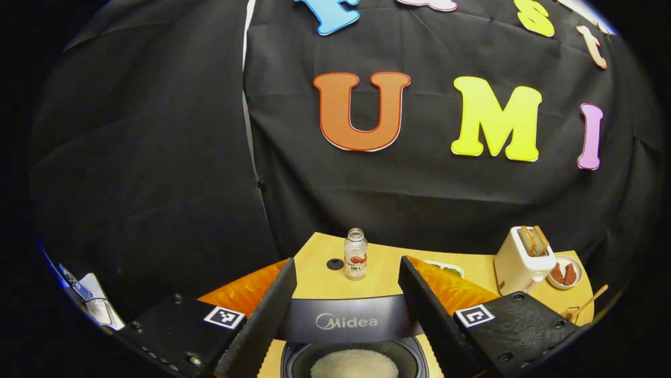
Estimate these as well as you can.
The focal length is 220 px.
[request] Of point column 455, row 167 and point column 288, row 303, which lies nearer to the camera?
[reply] point column 288, row 303
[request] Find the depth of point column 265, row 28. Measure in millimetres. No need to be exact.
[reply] 583 mm
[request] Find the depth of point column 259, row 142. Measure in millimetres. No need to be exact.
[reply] 797 mm
